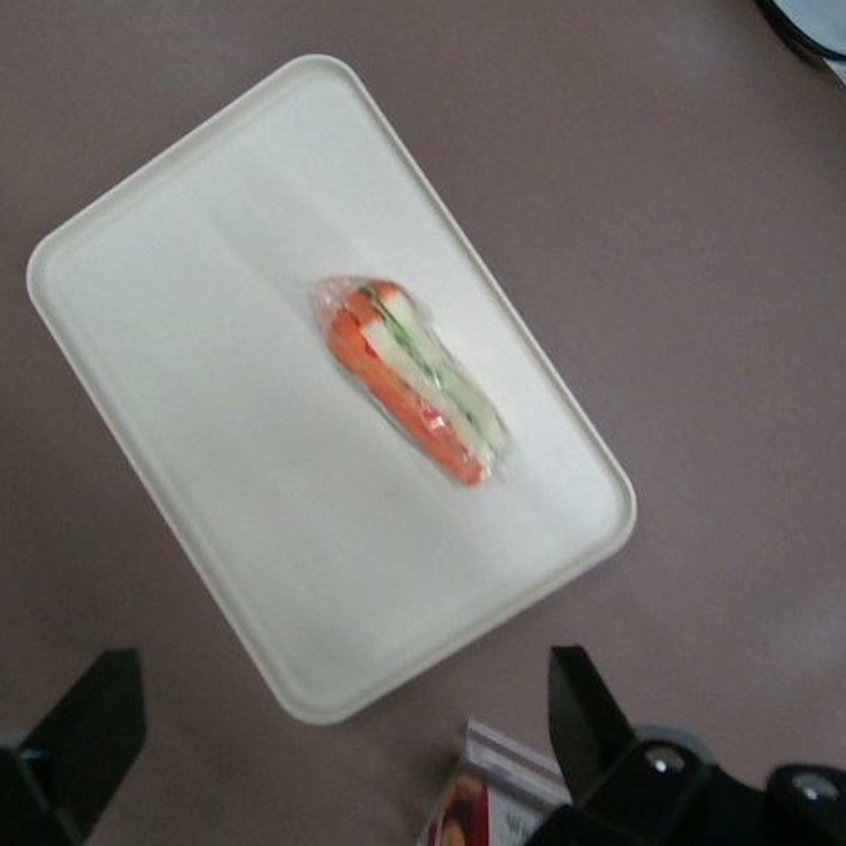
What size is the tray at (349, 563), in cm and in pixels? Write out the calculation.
Real span ≈ 38.4 cm
Edge pixels: (173, 146), (480, 633)
Span in pixels = sqrt((480 - 173)^2 + (633 - 146)^2) = 576 px
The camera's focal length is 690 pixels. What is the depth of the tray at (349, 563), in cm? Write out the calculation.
Depth = focal length * real span / span in pixels = 690 * 38.4 / 576 = 46.0 cm
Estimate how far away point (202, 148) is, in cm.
46.6
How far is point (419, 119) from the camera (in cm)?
45.4
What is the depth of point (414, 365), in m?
0.38
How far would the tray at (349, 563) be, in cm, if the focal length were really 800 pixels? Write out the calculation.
Depth = focal length * real span / span in pixels = 800 * 38.4 / 576 = 53.3 cm
